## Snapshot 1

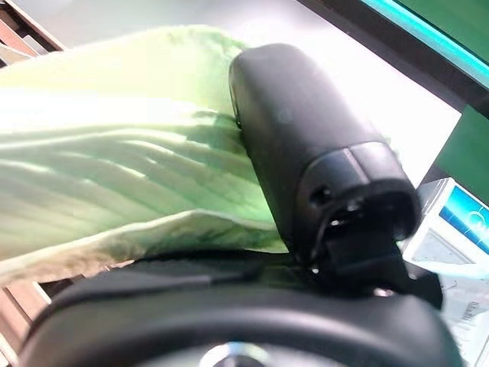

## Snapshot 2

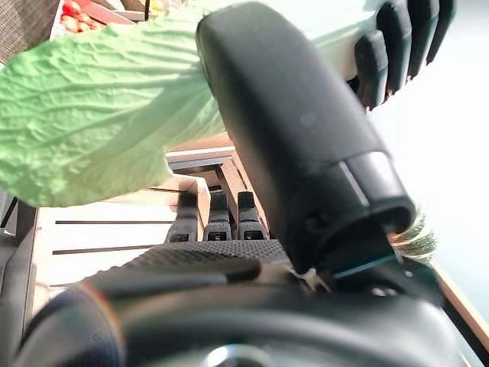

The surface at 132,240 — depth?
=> It's roughly 20 in from the lens.
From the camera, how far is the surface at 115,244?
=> 19 in.
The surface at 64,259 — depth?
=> About 16 in.
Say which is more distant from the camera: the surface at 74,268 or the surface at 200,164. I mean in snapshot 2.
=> The surface at 200,164 lies farther out.
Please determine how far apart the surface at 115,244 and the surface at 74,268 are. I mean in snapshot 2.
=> Roughly 3 in in a straight line.
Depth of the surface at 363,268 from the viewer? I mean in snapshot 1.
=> Roughly 2 in from the viewpoint.
